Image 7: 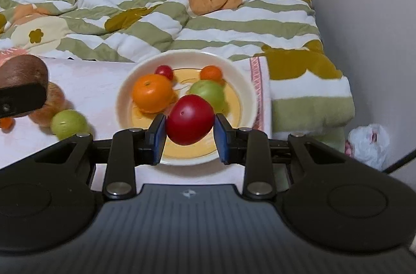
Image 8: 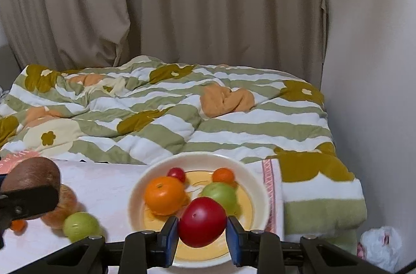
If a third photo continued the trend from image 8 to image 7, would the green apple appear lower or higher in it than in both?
higher
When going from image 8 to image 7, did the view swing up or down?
down
